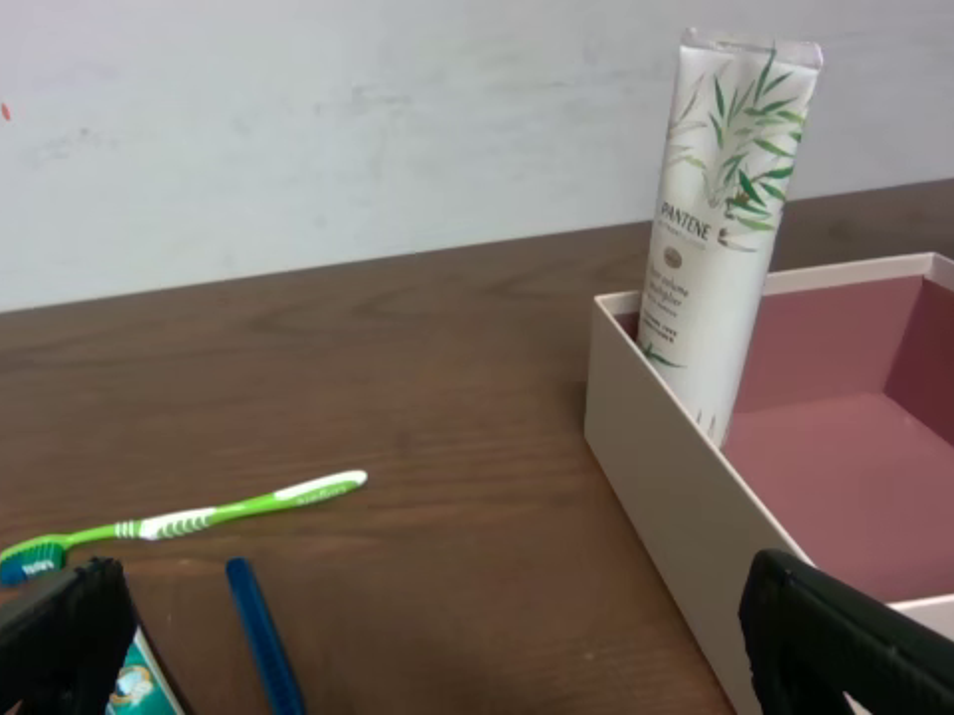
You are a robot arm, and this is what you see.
- Which is nearer the fingertip pads, the white plastic tube @ (744,78) or the toothbrush @ (32,557)?
- The white plastic tube is nearer.
